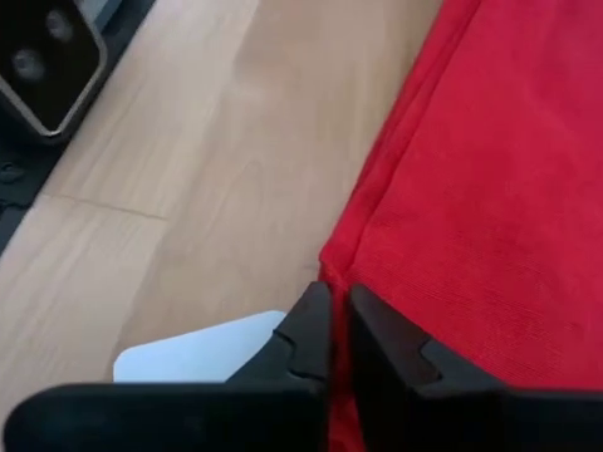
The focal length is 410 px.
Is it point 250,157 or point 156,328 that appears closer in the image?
point 156,328

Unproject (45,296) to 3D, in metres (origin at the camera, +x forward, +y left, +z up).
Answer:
(0.119, 0.075, -0.021)

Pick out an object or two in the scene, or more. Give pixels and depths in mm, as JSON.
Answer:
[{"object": "white card", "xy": [196, 358], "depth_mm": 111}]

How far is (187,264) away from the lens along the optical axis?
12.6cm

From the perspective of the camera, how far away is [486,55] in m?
0.17

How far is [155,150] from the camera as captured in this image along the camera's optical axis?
144 millimetres

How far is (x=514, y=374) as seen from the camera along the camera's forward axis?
110mm

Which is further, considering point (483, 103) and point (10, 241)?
point (483, 103)

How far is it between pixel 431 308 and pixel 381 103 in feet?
0.27

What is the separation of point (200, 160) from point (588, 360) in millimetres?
135

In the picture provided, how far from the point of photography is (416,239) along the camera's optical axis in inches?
5.06

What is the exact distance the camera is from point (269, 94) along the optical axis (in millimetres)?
159

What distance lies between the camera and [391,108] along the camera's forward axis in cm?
15.9

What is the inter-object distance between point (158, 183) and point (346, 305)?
0.08 m

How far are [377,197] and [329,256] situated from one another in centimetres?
2.7

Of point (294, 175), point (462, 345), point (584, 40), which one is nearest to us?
point (462, 345)

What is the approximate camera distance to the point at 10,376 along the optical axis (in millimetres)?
108

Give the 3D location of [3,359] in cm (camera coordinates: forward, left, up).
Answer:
(11.0, 8.2, -3.7)
